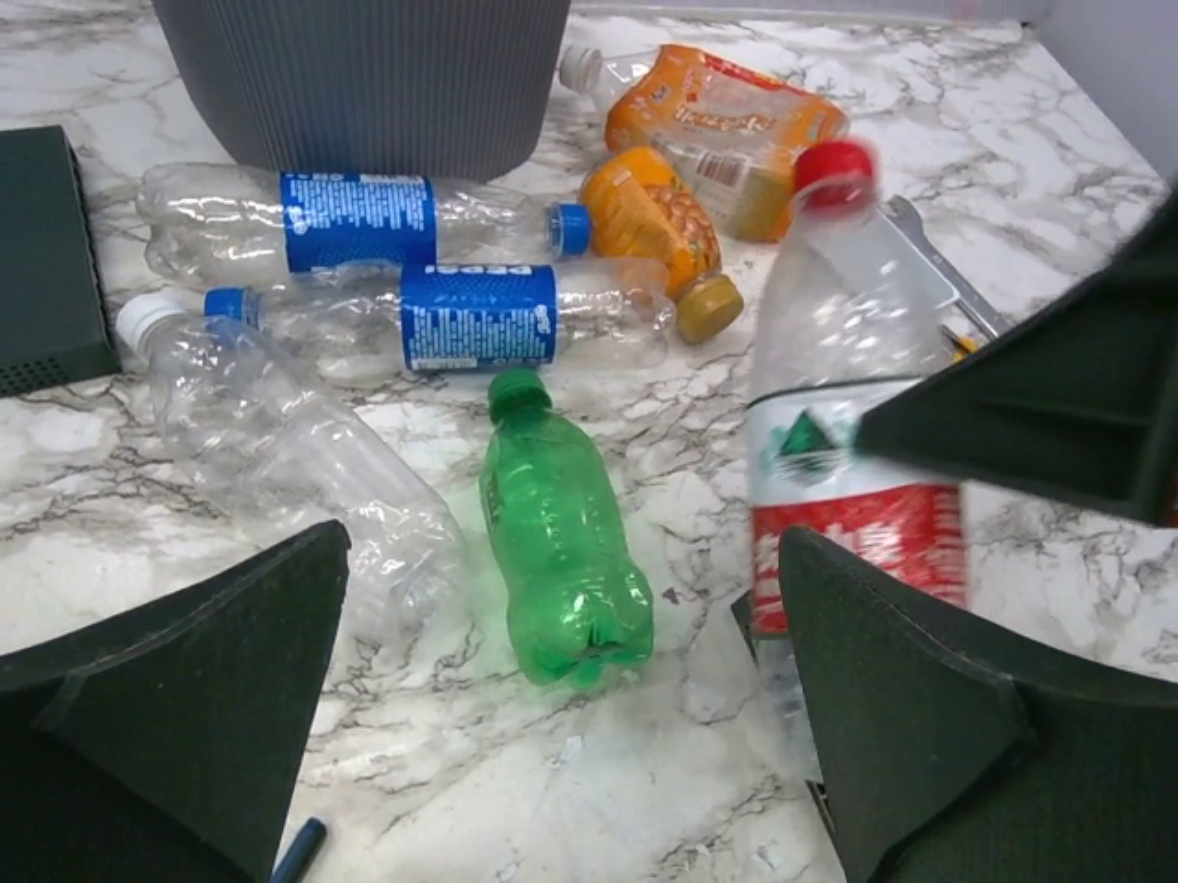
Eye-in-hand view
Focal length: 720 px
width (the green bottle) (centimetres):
5.7
